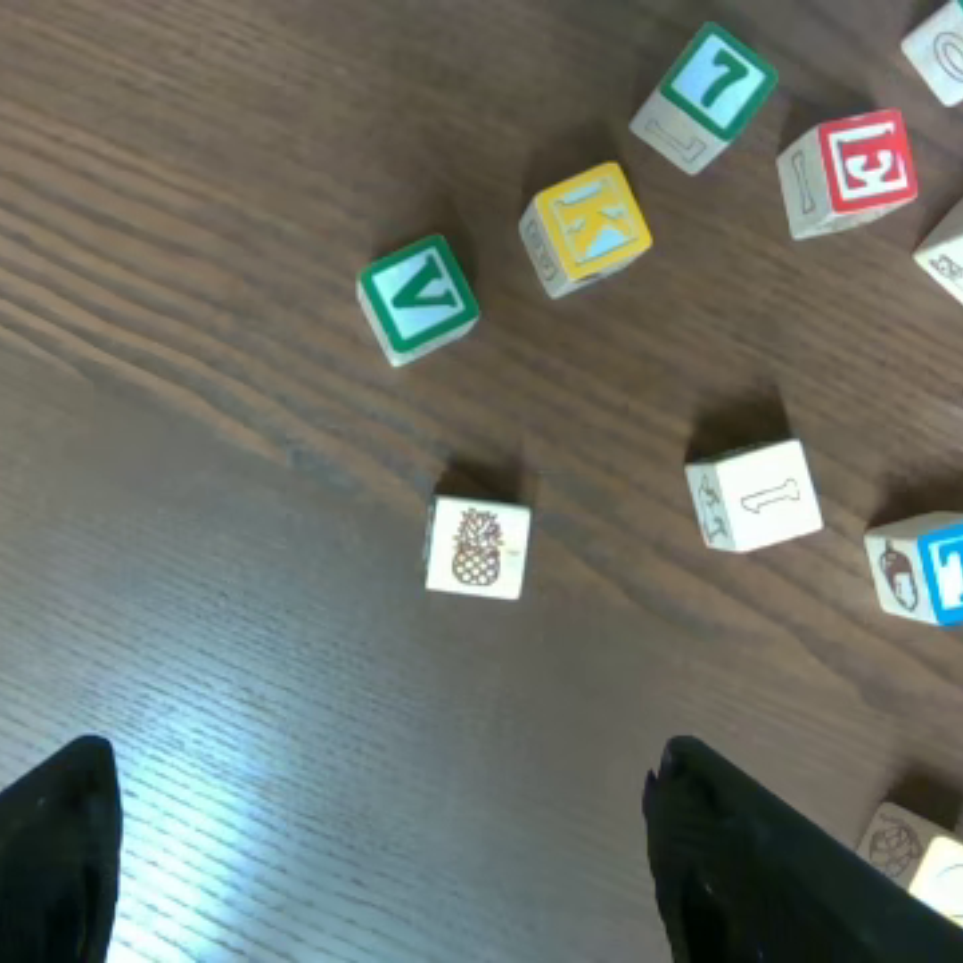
Does the pineapple block @ (474, 539) stretch wider than 7 cm? (Y/N)
Answer: N
Based on this photo, what's the distance between the red-lettered cube @ (843, 169) and the pineapple block @ (474, 539)? Give it in cm. A rough figure will do. Just the number.
Answer: 17
